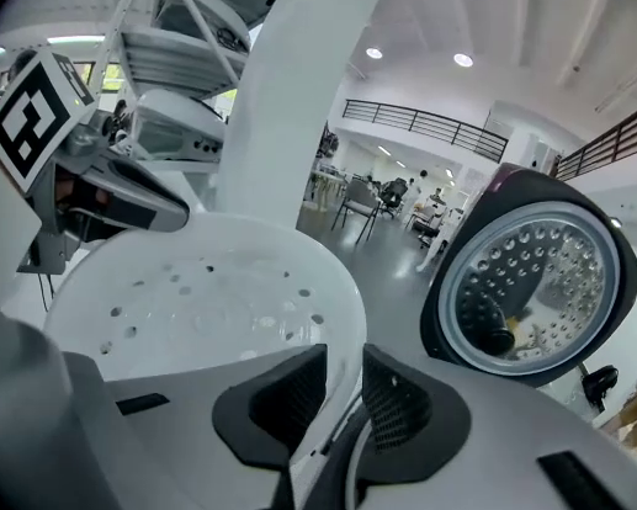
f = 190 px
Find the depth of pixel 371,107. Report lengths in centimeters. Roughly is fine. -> approximately 489 centimeters
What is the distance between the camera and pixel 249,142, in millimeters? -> approximately 454 millimeters
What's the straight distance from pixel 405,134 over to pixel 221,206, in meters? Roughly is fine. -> approximately 5.90 meters
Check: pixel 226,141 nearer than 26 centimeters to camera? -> no
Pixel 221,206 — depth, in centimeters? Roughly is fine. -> approximately 63 centimeters
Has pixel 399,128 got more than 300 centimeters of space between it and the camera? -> yes
